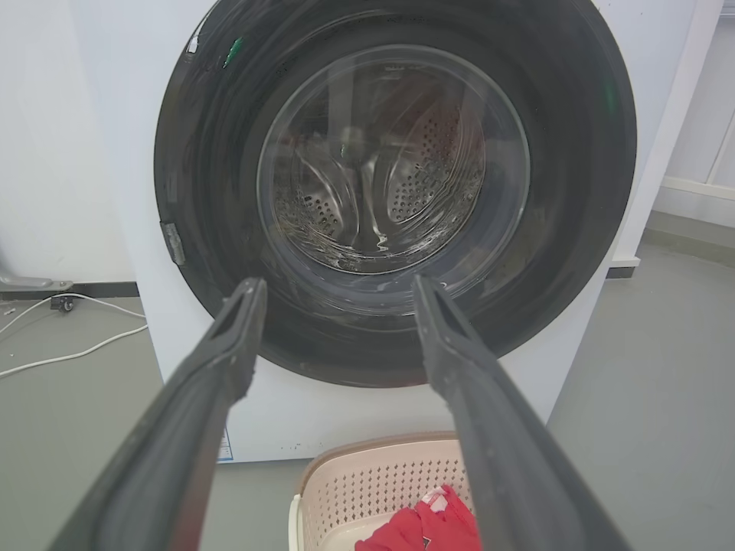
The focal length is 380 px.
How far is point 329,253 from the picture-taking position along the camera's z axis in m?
0.505

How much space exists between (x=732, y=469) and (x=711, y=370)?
0.993 feet

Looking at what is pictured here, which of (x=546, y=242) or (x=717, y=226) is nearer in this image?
(x=546, y=242)

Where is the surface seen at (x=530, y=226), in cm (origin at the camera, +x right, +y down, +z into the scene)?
(18.5, -5.6, 44.0)

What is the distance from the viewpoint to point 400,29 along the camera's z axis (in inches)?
13.15

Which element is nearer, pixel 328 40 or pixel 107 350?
pixel 328 40

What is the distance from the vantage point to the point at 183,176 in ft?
1.181

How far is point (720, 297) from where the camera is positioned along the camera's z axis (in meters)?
1.210

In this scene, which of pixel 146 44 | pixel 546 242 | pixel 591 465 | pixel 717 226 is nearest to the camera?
pixel 146 44

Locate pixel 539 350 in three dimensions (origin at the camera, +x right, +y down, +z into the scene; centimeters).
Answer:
(25.4, 11.1, 57.5)

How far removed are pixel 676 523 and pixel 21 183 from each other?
1.559m

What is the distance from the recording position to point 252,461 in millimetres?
650

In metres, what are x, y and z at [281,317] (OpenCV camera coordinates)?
(-0.107, 0.051, 0.459)

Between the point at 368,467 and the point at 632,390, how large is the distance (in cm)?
65.8

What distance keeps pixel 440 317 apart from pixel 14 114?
120.4 centimetres

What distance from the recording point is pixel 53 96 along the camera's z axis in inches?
31.92

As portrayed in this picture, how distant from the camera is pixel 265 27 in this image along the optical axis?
0.312 m

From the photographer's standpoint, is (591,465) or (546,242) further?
(591,465)

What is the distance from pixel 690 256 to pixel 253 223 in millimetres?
1713

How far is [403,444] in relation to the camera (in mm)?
546

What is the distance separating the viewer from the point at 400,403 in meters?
0.593

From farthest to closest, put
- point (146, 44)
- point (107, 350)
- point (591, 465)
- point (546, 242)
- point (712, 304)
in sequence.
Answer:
point (712, 304) → point (107, 350) → point (591, 465) → point (546, 242) → point (146, 44)

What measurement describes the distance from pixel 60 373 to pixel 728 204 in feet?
7.583
